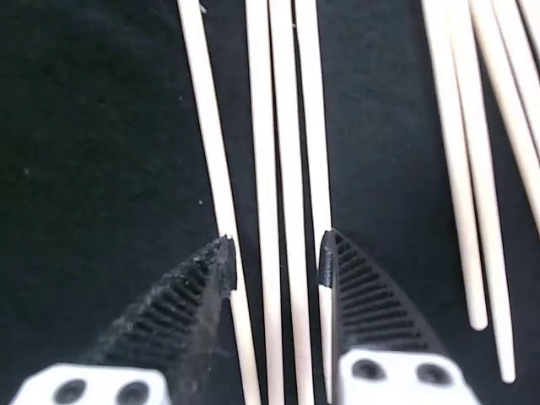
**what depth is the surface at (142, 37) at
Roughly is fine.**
11 cm

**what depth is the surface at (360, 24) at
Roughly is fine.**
11 cm

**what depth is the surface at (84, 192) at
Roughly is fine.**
12 cm

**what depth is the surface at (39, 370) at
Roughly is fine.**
13 cm

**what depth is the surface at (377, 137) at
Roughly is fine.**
12 cm

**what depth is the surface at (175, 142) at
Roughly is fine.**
12 cm

